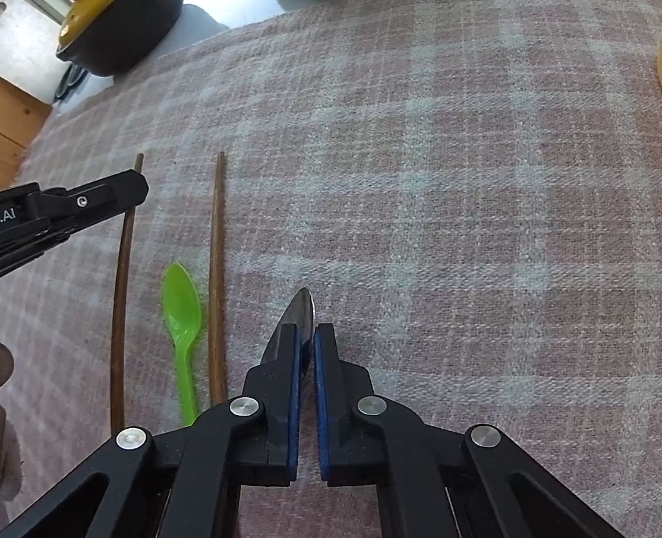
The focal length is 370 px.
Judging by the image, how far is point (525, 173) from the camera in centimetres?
12.3

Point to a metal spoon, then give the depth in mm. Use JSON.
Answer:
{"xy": [300, 312], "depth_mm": 129}

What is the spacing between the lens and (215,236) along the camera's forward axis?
0.172 metres

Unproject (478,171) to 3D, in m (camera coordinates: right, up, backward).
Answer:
(0.058, 0.037, -0.132)

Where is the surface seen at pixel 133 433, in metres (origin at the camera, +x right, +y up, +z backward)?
(-0.042, -0.037, -0.065)

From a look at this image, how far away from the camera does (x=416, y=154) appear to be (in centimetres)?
14.5

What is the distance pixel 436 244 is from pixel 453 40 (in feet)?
0.367

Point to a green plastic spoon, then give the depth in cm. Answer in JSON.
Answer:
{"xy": [182, 320], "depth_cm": 16.2}

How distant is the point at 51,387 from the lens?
0.206 metres

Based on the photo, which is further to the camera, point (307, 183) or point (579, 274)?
point (307, 183)

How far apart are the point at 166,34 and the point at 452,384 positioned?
40.7cm

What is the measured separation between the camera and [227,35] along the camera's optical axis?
23.7 centimetres

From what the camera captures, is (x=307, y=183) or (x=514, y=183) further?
(x=307, y=183)

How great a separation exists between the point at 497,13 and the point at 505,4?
11mm

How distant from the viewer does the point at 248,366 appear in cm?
14.8

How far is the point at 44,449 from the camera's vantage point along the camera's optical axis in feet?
0.637

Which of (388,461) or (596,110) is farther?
(596,110)

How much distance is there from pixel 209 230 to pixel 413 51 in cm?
14.1

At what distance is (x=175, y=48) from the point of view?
27.7 centimetres
